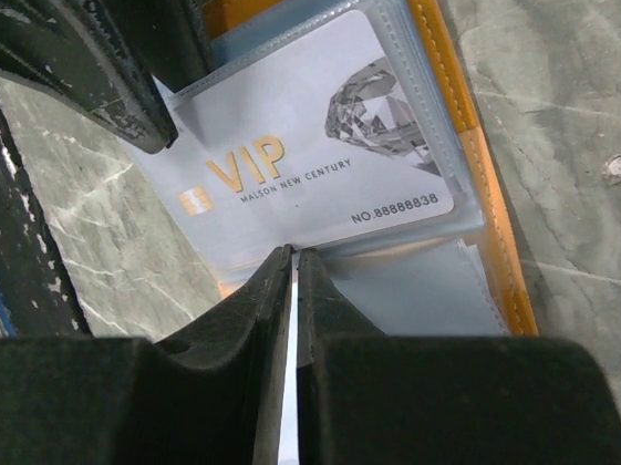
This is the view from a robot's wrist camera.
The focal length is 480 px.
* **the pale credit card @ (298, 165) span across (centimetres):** 5.3
